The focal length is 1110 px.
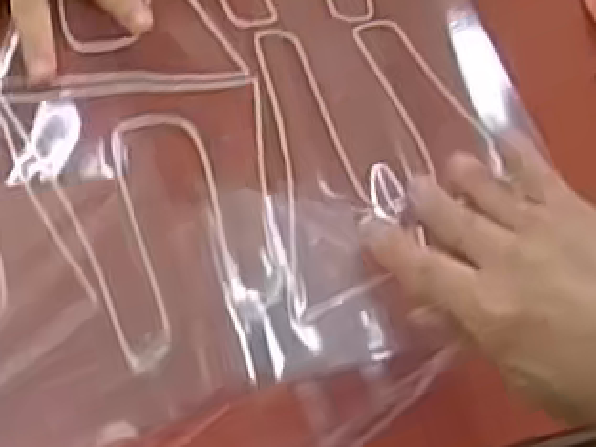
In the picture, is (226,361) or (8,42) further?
(8,42)

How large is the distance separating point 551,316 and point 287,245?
121 millimetres

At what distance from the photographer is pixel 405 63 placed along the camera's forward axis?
0.528 metres

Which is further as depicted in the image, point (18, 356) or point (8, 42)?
point (8, 42)

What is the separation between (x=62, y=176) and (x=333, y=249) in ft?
0.412

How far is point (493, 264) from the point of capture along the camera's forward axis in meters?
0.420

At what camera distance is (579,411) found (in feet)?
1.342

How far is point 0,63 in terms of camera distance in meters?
0.552

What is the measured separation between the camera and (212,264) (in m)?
0.462

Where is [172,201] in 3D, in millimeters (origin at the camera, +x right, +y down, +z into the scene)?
(-54, -10, 483)

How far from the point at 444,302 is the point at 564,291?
0.149 feet

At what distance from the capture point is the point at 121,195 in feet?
1.595

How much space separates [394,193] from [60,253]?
0.145 m

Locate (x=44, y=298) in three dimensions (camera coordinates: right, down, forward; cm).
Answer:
(-10.5, 3.1, 47.1)

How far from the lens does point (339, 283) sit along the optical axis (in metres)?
0.457

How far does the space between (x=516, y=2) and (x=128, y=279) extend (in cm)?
27.7

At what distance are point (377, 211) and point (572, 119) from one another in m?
0.149

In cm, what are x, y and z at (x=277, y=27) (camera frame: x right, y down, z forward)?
(-1.0, -9.7, 54.6)

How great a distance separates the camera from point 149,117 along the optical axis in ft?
1.674

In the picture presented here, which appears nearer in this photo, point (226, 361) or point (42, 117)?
point (226, 361)

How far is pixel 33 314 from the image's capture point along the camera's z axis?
0.469 metres
